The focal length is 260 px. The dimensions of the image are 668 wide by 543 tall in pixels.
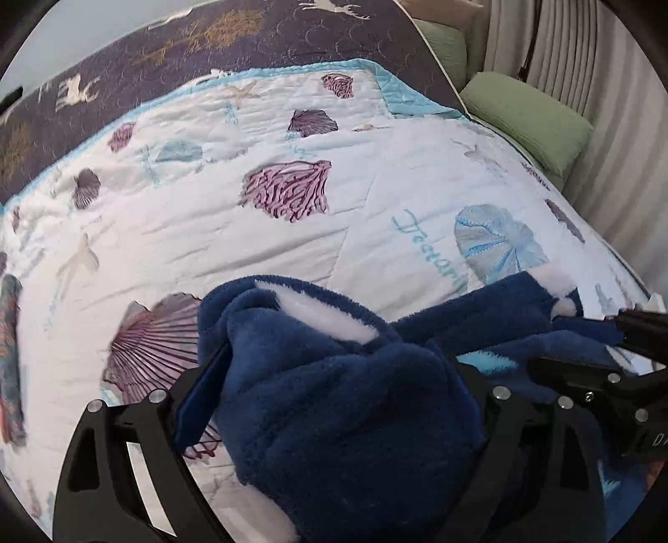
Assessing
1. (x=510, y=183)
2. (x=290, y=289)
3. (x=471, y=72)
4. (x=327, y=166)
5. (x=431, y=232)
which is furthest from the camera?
(x=471, y=72)

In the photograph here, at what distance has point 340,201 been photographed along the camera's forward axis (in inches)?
8.37

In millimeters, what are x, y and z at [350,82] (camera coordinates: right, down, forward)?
(51, -518, 559)

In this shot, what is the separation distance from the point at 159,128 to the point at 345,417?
63.6 centimetres

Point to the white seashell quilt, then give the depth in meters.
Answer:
(292, 233), 0.191 meters

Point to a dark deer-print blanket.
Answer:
(250,37)

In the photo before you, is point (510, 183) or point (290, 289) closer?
point (290, 289)

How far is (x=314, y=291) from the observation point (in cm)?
11.7

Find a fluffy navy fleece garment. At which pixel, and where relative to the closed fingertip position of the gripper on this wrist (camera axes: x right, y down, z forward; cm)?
(342,401), offset (0.4, 0.6, -5.6)

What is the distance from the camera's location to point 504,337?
108 millimetres

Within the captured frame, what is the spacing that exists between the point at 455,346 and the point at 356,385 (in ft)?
0.205

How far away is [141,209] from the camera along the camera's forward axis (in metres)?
0.232

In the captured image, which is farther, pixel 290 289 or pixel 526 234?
pixel 526 234

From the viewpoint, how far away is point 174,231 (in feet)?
0.660

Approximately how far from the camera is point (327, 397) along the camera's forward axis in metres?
0.076

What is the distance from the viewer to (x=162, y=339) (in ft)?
0.456

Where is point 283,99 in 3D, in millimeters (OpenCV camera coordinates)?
(-111, -405, 496)

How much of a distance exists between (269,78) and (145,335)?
25.30 inches

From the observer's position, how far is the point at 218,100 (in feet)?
1.479

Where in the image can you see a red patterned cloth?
(10, 359)

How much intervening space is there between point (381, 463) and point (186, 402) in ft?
0.212
